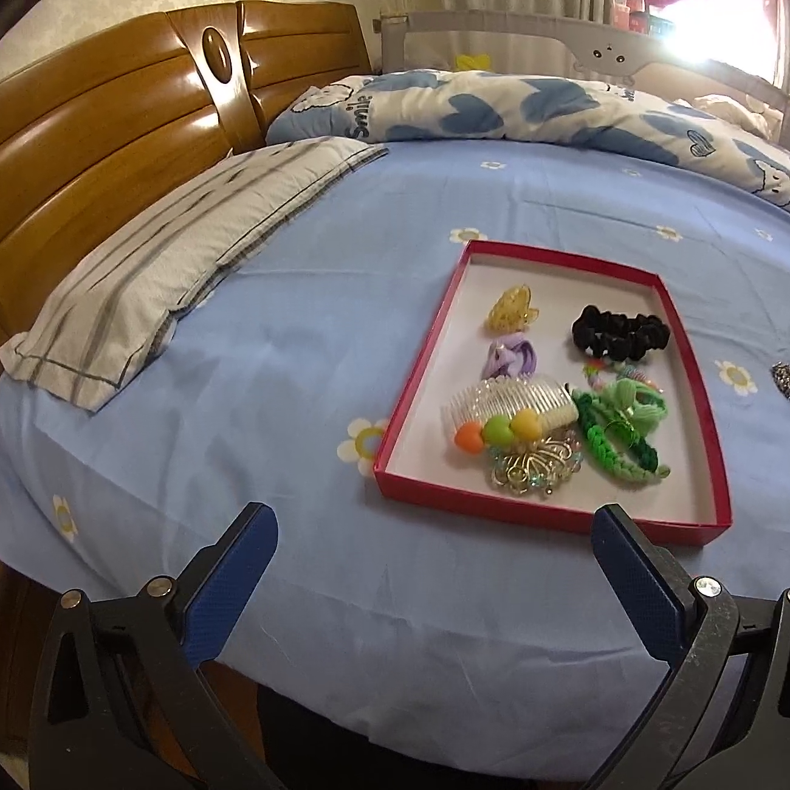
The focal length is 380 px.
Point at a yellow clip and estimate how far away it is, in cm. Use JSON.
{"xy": [510, 313], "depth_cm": 29.9}
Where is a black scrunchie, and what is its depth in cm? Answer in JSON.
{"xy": [615, 335], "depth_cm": 29.8}
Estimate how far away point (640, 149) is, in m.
0.666
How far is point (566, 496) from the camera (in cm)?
21.2
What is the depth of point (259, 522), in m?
0.098
